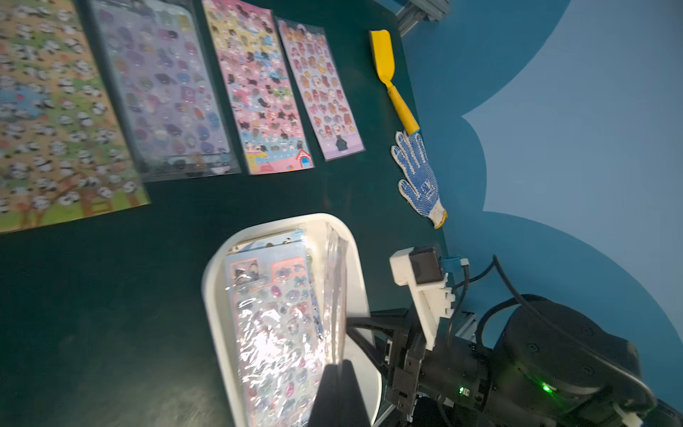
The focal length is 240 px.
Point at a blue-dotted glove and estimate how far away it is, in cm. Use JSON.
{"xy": [418, 189], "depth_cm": 53.3}
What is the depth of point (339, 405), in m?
0.069
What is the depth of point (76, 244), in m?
0.199
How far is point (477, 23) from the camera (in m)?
0.508
